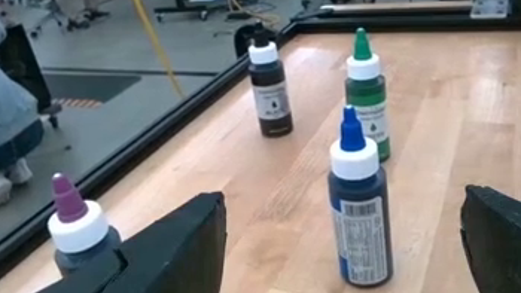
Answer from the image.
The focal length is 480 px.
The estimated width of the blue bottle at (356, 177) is 0.033 m.
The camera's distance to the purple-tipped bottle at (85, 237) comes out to 0.251 m.
